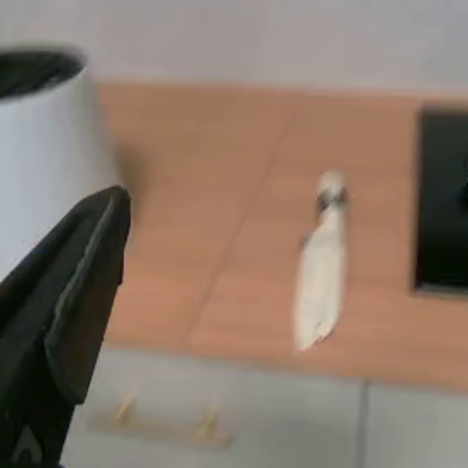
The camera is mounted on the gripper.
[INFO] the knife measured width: 44 millimetres.
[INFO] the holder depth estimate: 446 millimetres.
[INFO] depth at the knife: 508 millimetres.
